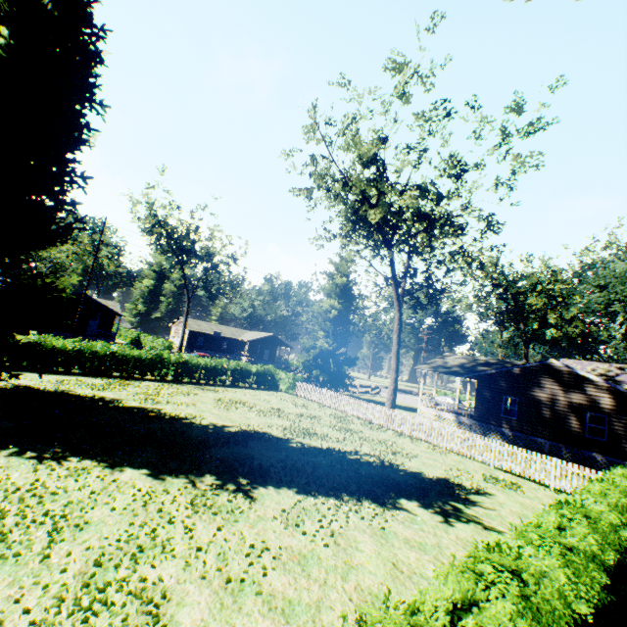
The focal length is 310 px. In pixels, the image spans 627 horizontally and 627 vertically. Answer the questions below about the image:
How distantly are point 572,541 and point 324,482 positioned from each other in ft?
21.5

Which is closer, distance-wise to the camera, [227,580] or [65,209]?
[227,580]

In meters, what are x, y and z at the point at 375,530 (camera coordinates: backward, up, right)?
(-7.88, -5.45, 1.56)

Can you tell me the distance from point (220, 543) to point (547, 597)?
5.46m

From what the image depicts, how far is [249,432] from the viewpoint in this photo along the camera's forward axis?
1432 centimetres

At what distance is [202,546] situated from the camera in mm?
6125

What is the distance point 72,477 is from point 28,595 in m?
3.87

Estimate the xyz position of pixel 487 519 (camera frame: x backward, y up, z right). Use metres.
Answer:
(-9.71, -6.39, 5.39)

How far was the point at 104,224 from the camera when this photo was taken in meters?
25.4

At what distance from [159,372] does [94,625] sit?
72.0ft

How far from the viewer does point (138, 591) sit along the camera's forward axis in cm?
483

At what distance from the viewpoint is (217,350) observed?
61.9m

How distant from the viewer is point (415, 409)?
36125 millimetres

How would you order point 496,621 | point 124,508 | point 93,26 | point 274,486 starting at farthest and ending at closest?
point 93,26
point 274,486
point 124,508
point 496,621

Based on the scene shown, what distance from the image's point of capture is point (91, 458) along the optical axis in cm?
896

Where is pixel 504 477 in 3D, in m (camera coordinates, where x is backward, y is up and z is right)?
(-14.66, -7.68, 8.91)

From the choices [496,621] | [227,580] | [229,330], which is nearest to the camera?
[496,621]

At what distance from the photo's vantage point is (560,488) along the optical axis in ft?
45.3

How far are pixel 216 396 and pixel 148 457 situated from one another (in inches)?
480

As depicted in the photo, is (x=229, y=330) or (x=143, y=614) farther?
(x=229, y=330)

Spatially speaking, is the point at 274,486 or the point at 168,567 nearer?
the point at 168,567

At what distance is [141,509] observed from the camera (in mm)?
6953

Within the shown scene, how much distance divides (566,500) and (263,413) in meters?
14.9
